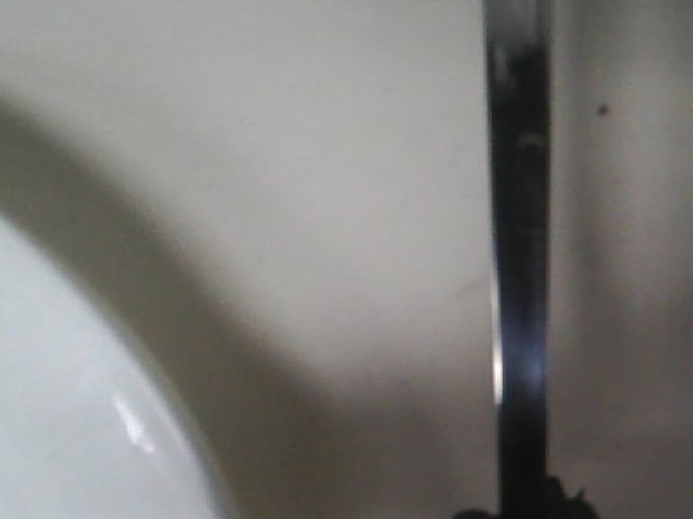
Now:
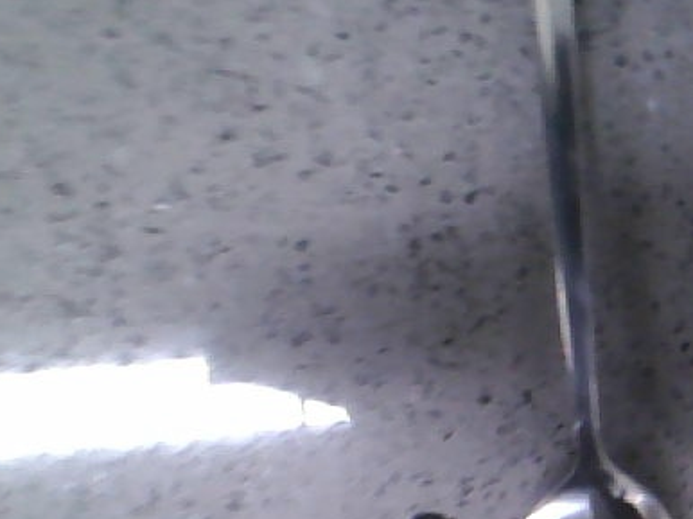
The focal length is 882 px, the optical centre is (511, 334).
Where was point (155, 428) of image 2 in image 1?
out of view
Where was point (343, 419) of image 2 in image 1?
out of view
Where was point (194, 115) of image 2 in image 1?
out of view
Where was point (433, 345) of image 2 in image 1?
out of view
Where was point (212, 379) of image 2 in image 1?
out of view
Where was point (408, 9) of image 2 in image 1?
out of view
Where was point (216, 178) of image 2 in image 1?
out of view
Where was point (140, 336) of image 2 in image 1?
out of view
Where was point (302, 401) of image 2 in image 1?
out of view
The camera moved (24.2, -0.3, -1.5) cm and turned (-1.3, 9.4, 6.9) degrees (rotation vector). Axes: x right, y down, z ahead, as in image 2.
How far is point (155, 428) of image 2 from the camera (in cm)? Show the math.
In image 1: out of view, so can't triangulate
Estimated depth: about 17.6 cm
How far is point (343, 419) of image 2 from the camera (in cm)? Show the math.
In image 1: out of view, so can't triangulate
Estimated depth: about 18.0 cm
